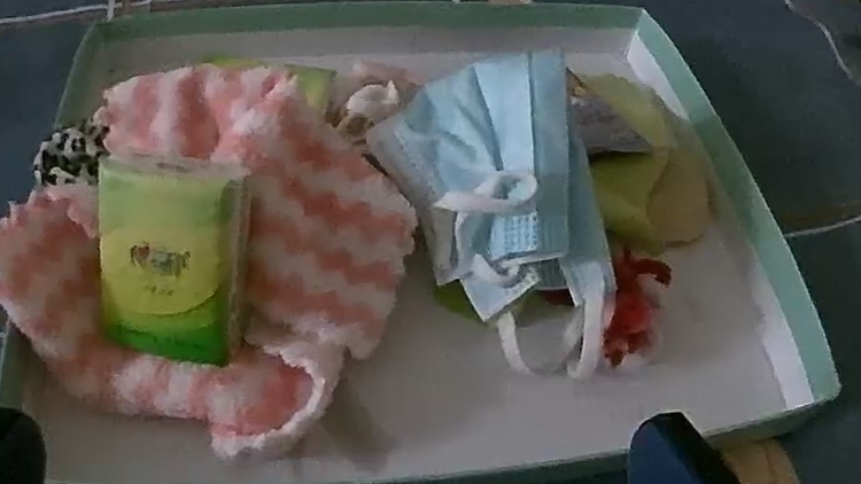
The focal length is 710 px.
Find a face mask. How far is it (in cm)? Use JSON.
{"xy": [491, 169], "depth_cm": 23.2}
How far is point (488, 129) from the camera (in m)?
0.241
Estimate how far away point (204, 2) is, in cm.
39.5
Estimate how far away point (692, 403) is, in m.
0.233
